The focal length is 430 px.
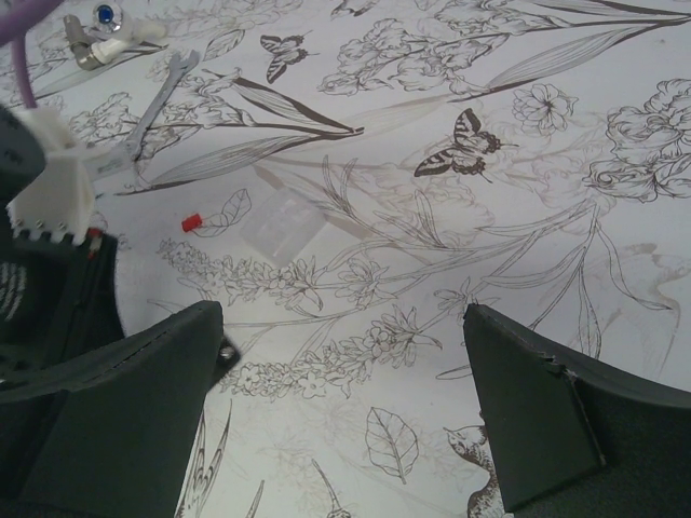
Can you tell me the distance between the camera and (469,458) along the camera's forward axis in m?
0.264

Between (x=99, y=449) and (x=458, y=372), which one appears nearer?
(x=99, y=449)

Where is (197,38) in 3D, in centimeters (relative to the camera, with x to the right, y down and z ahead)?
(-20.5, -30.1, 56.6)

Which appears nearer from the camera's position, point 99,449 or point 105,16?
point 99,449

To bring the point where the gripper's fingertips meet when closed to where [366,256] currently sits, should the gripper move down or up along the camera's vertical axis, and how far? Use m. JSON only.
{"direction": "up", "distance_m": 0.022}

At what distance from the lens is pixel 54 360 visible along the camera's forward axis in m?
0.239

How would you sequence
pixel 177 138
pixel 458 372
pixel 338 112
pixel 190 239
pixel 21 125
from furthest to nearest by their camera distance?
pixel 177 138 → pixel 338 112 → pixel 190 239 → pixel 458 372 → pixel 21 125

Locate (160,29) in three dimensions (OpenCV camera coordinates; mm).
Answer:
(-261, -321, 581)

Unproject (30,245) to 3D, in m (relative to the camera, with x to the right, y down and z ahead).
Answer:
(-0.190, -0.010, 0.251)

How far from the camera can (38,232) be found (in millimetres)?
258

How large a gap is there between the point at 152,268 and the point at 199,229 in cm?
5.5

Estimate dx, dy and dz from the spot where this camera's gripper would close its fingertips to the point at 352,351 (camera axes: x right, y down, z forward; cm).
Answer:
(0.8, 4.8, 16.5)

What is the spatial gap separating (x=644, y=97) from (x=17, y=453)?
46.0 cm

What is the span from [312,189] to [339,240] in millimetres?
64

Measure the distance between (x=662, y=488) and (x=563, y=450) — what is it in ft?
0.075

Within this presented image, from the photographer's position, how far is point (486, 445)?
26.6 centimetres

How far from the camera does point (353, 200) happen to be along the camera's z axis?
1.241ft

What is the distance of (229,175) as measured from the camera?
428 millimetres

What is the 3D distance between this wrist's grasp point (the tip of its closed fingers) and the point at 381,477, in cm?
17.3

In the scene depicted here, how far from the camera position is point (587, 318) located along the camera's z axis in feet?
0.944

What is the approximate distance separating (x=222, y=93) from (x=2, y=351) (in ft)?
1.182

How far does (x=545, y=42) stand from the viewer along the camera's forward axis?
419 mm

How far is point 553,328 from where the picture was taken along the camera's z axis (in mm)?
290

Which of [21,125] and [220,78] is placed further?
[220,78]

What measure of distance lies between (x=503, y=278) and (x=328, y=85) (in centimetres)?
28.6

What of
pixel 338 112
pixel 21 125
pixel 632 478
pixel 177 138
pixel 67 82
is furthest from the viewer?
pixel 67 82

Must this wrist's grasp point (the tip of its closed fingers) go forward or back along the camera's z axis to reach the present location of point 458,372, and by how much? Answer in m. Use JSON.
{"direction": "forward", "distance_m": 0.141}
